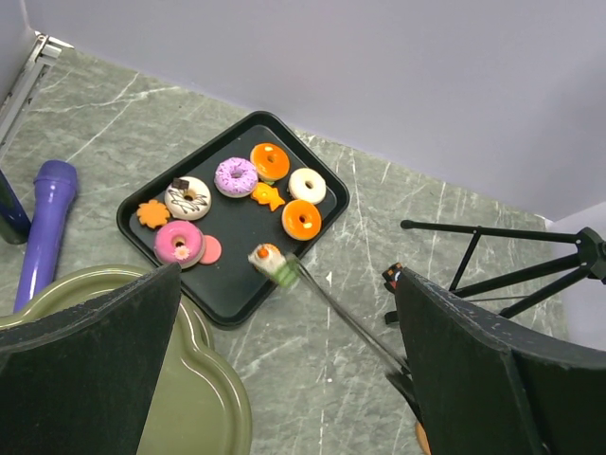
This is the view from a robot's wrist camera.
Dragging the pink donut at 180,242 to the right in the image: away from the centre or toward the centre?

toward the centre

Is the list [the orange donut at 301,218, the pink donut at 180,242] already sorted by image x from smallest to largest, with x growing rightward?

no

